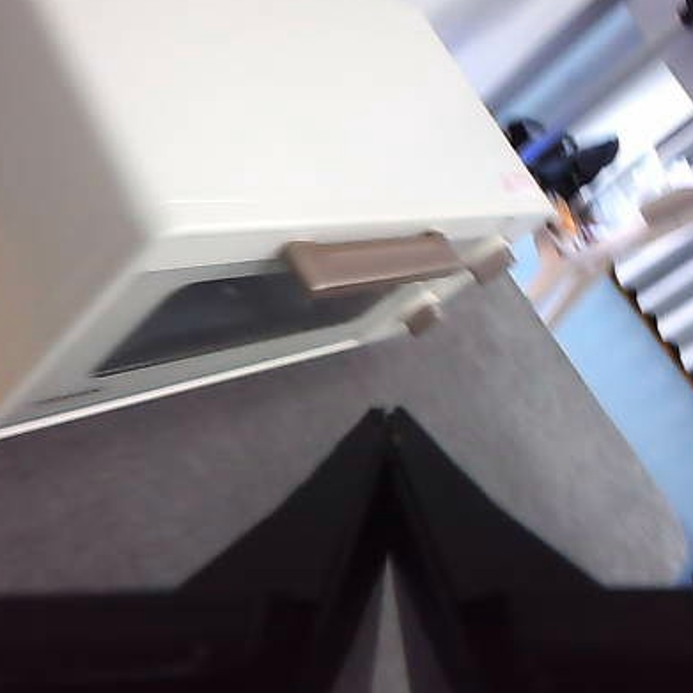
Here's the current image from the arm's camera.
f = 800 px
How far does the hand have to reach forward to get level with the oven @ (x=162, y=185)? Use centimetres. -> 20.0
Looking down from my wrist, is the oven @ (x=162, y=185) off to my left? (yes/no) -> Yes
